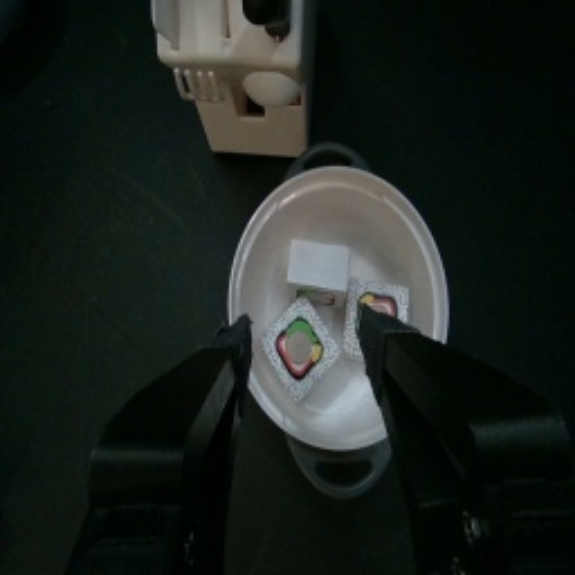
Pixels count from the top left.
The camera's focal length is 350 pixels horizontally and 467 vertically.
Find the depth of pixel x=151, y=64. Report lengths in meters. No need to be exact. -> I'd estimate 0.30 m.
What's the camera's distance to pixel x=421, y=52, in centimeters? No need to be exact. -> 28 cm, roughly.
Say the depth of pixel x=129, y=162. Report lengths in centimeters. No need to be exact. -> Close to 28 cm.
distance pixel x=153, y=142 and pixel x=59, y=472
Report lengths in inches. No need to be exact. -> ~8 in
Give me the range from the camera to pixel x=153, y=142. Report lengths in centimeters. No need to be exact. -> Roughly 28 cm from the viewpoint.
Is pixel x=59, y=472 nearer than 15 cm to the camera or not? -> No
